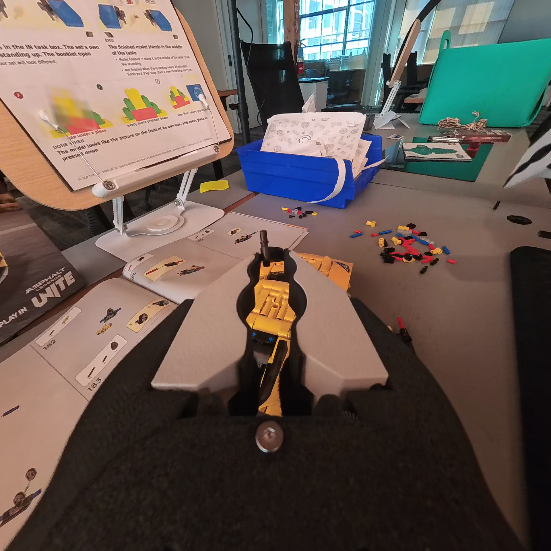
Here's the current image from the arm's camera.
The green board at (489, 80) is how far from the camera?

approx. 89.6 cm

Kindly provide the distance between the green board at (489, 80) and the grey desk at (447, 313).

approx. 118.8 cm

How far into the scene is the grey desk at (447, 313), counting from the camera?

approx. 27.7 cm

Work out which of the point at (524, 542) and the point at (73, 359) is closer to the camera.

the point at (524, 542)

